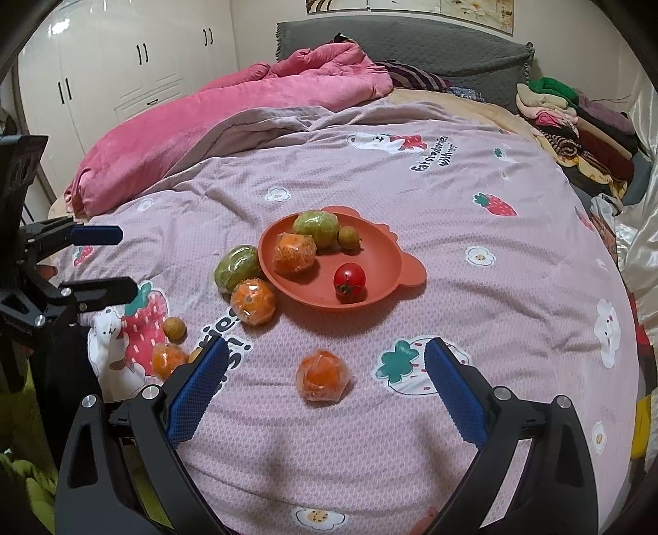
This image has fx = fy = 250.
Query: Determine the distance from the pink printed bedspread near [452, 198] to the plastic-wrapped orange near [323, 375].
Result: Measured in 3D, the distance from the pink printed bedspread near [452, 198] to the plastic-wrapped orange near [323, 375] is 0.303 metres.
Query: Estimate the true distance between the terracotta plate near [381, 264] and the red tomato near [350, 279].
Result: The segment joining the terracotta plate near [381, 264] and the red tomato near [350, 279] has a length of 0.053 metres.
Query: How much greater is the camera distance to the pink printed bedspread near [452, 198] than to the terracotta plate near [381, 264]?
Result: The camera's distance to the pink printed bedspread near [452, 198] is greater than its distance to the terracotta plate near [381, 264] by 0.074 metres.
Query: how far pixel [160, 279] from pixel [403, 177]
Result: Pixel [403, 177] lies at a distance from pixel [160, 279] of about 0.372 metres.
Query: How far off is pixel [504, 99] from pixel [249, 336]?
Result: The distance from pixel [249, 336] to pixel [504, 99] is 2.088 metres.
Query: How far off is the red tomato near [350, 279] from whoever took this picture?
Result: The distance between the lens and the red tomato near [350, 279] is 0.211 metres.
